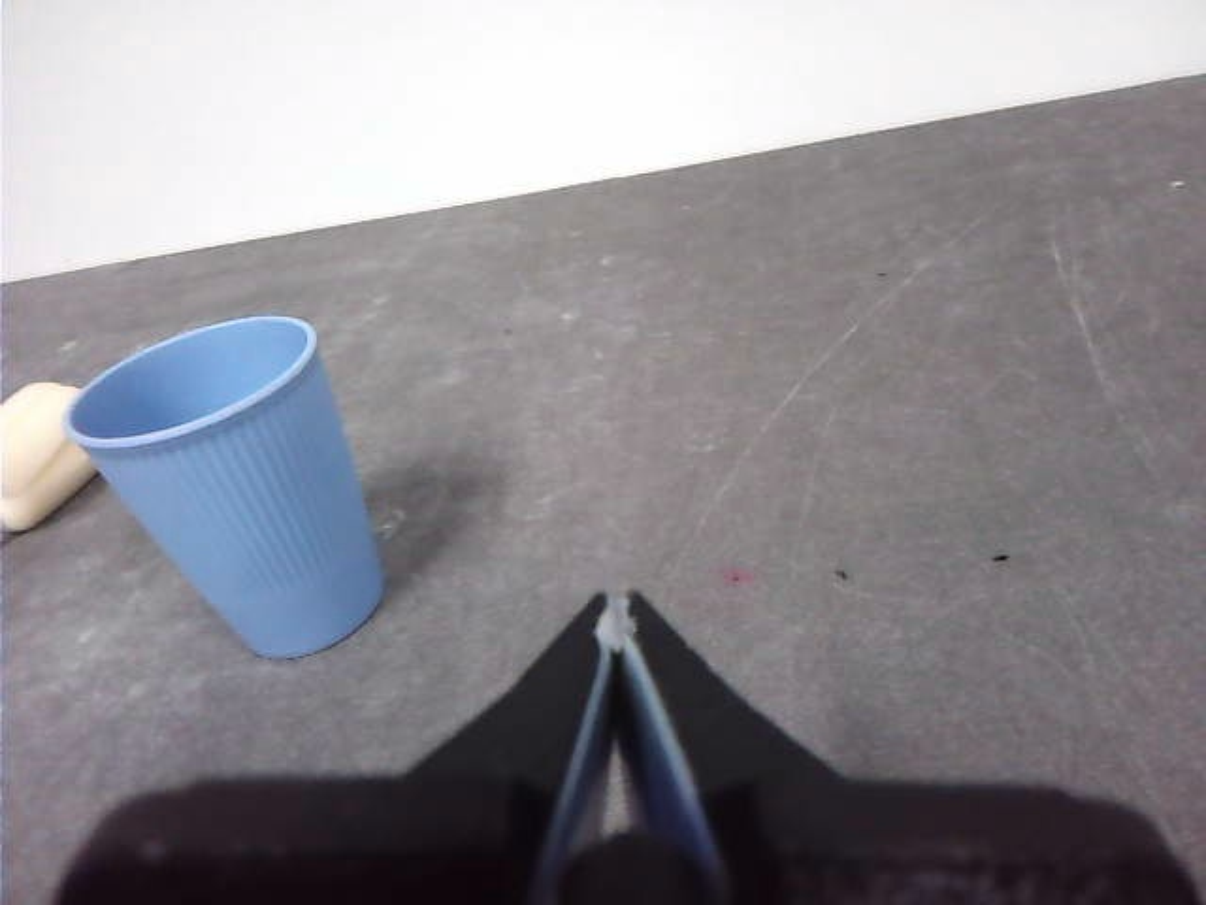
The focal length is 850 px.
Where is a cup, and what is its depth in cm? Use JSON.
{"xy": [234, 487], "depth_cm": 26.1}
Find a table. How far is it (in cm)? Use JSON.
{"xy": [847, 378], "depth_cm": 39.5}
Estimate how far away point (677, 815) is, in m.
0.084
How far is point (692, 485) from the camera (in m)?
0.352
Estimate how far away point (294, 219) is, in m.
0.772
